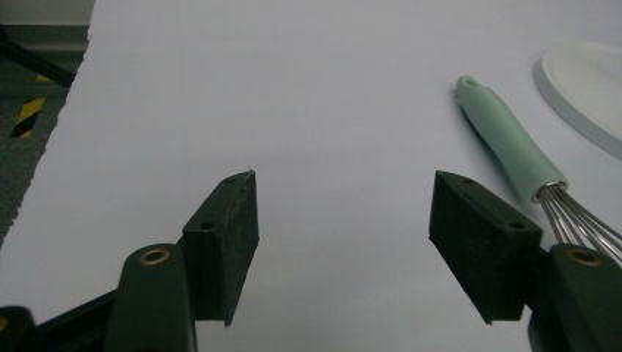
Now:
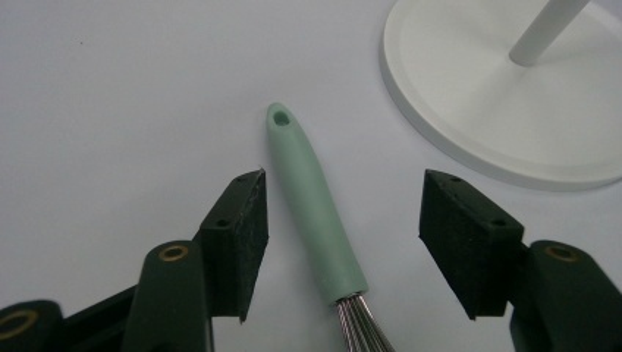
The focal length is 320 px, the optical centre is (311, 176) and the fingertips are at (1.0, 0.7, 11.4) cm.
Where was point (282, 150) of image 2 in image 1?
[478, 100]
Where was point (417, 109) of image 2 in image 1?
[574, 108]
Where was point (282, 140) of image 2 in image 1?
[477, 94]
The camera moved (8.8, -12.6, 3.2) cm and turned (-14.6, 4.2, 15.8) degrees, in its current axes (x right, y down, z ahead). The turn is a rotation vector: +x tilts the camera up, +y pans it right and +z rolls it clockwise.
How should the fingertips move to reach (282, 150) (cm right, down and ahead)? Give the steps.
Match in image 1: (478, 100)
Lens distortion: small
With the camera's turn undone = (478, 100) rotated by (14.6, -4.2, -15.8) degrees = (426, -34)
Parallax in y = -34 - 150 = -184 px
Pixels from centre = -34 - 176 = -210 px
Depth = (focal length · move down - pixels from centre · move ahead) / parallax = (320 · (-12.6) - (-210) · 3.2) / (-184) = (-4032 - (-672)) / (-184) = -3360 / (-184) = 18.3 cm
Right of the camera = (x - centre x) · depth / focal length = (282 - 311) · 18.3 / 320 = -1.7 cm
Down from the camera = (y - centre y) · depth / focal length = (150 - 176) · 18.3 / 320 = -1.5 cm
From the fingertips = (right, down, depth) - fingertips = (-1.7, -1.5, 18.3) - (1.0, 0.7, 11.4) = (-2.7, -2.2, 6.9) cm
Between the fingers? no
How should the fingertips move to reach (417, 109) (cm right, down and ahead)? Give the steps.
Match in image 1: (574, 108)
Lens distortion: small
With the camera's turn undone = (574, 108) rotated by (14.6, -4.2, -15.8) degrees = (524, -50)
Parallax in y = -50 - 109 = -159 px
Pixels from centre = -50 - 176 = -226 px
Depth = (focal length · move down - pixels from centre · move ahead) / parallax = (320 · (-12.6) - (-226) · 3.2) / (-159) = (-4032 - (-723.2)) / (-159) = -3308.8 / (-159) = 20.8 cm
Right of the camera = (x - centre x) · depth / focal length = (417 - 311) · 20.8 / 320 = 6.9 cm
Down from the camera = (y - centre y) · depth / focal length = (109 - 176) · 20.8 / 320 = -4.4 cm
From the fingertips = (right, down, depth) - fingertips = (6.9, -4.4, 20.8) - (1.0, 0.7, 11.4) = (5.9, -5.1, 9.4) cm
Between the fingers? no
